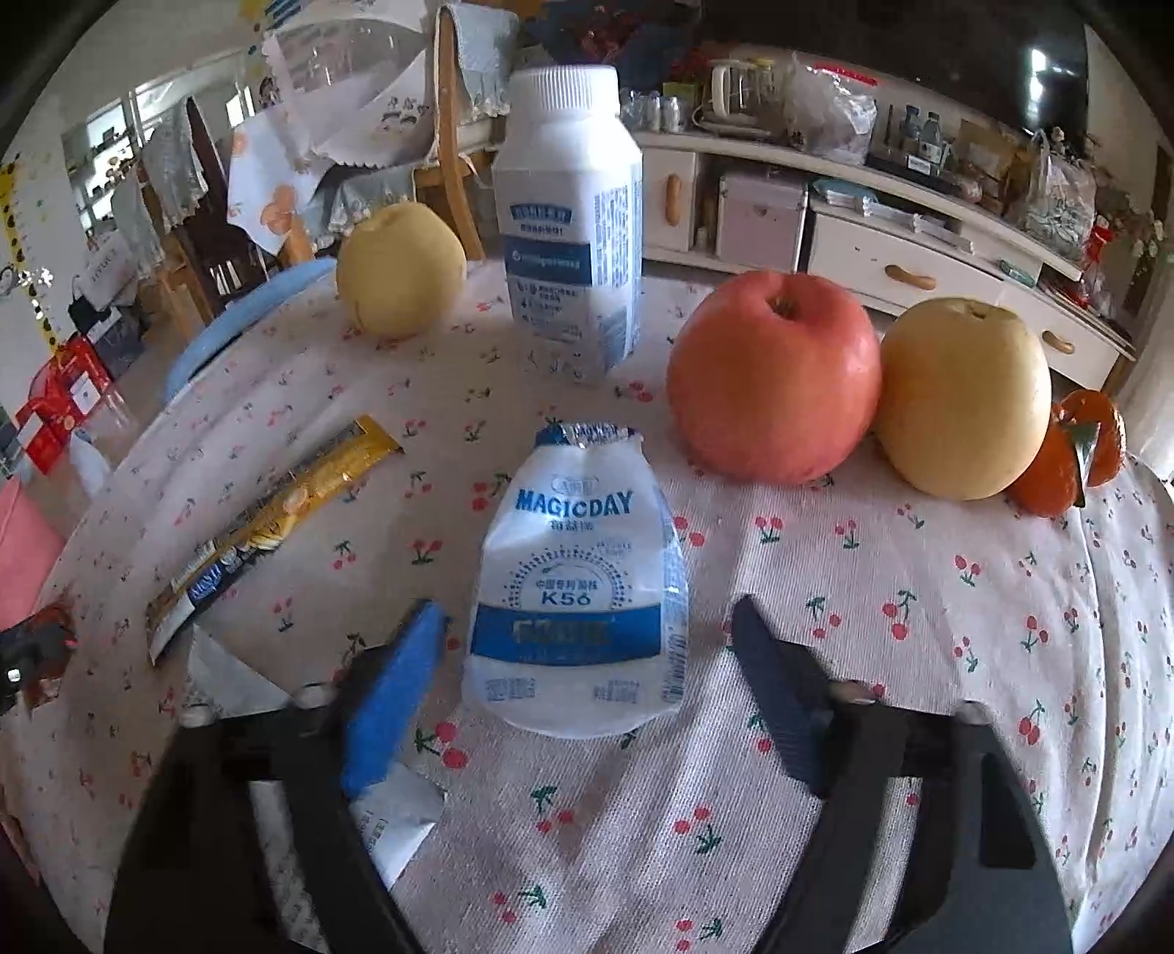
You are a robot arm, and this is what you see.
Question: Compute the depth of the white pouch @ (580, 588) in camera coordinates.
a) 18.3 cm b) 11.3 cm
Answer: b

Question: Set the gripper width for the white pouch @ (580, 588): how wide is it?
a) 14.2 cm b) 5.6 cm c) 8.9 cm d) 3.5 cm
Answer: b

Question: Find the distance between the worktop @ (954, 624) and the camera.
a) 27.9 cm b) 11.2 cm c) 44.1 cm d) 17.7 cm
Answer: b

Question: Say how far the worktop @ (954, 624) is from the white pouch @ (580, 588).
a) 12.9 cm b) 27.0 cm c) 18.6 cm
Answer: a

